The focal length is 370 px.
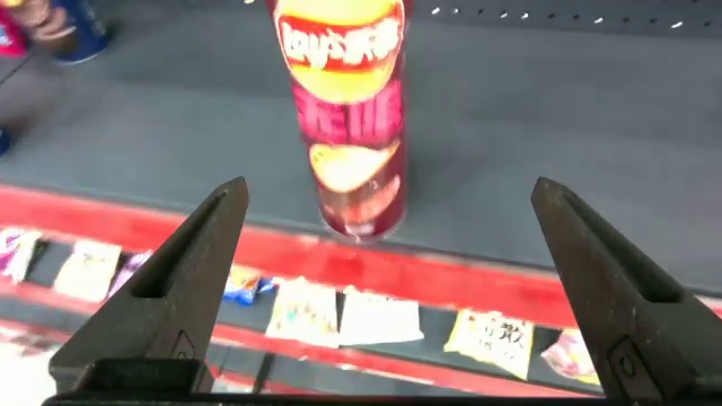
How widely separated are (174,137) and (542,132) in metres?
0.320

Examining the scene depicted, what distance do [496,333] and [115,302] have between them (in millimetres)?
631

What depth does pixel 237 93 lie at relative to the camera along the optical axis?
1.188 feet

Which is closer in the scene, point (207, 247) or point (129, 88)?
point (207, 247)

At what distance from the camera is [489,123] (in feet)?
1.068

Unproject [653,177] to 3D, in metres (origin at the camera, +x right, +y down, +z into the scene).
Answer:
(0.226, -0.020, 0.286)

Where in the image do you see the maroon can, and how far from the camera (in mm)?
(350, 124), 174 mm

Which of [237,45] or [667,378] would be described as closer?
[667,378]

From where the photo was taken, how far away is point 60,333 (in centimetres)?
101.7

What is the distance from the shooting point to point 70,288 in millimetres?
701

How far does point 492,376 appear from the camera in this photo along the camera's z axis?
0.596 m

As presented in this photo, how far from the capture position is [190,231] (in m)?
0.094

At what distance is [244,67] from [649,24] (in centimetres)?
41.5

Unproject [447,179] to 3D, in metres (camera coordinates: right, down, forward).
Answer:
(0.068, -0.018, 0.291)

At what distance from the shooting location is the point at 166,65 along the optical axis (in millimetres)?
393

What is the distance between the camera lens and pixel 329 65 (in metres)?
0.148

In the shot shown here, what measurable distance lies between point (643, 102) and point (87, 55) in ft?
1.840

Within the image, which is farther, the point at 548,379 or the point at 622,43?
the point at 548,379
